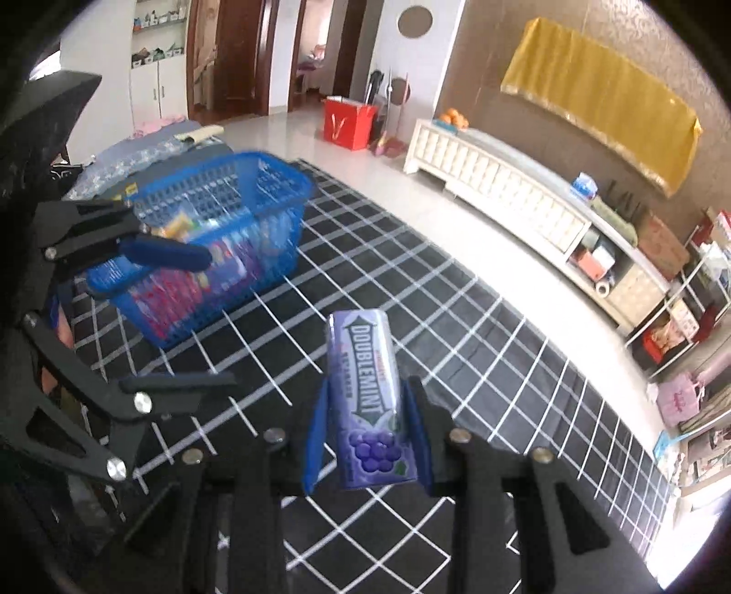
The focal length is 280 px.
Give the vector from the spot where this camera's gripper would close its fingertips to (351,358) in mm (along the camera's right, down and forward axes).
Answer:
(-7, -16, -12)

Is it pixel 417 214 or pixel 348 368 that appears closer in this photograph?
pixel 348 368

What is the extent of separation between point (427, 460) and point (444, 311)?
1.025ft

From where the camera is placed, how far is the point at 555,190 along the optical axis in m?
1.063

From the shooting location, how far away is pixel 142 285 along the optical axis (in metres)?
0.184

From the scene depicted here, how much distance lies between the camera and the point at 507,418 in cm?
28.4

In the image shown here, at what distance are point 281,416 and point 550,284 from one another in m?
1.413

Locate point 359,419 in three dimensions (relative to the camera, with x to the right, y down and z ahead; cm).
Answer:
(-0.3, 4.1, 10.2)

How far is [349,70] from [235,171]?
3.565 m

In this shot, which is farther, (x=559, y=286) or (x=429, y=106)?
(x=429, y=106)

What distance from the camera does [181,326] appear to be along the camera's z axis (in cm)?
26.3

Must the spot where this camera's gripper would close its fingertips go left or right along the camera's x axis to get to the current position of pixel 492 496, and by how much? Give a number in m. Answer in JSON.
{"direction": "right", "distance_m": 0.030}

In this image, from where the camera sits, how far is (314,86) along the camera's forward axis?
3.195 meters

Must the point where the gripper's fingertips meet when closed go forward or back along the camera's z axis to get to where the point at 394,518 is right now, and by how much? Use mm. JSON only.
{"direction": "forward", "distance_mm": 76}

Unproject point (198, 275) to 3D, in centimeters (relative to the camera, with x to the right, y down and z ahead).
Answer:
(-16.2, -3.4, 23.4)

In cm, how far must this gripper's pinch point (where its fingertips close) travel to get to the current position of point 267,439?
6.2

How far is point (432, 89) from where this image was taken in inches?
57.75

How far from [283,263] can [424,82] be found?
1.989 meters

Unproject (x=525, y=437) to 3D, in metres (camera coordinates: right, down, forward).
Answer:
(0.189, 0.151, 0.270)

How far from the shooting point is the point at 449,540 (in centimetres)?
19.2

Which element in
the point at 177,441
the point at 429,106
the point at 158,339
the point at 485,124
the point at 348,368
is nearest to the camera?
the point at 348,368

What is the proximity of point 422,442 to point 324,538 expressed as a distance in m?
0.197

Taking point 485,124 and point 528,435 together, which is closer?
point 528,435

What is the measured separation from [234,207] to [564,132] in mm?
1737

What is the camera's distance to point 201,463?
0.062 metres

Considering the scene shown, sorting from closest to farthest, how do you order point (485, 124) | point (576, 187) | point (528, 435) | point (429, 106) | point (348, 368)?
point (348, 368)
point (528, 435)
point (576, 187)
point (485, 124)
point (429, 106)

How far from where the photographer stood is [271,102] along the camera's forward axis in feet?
7.367
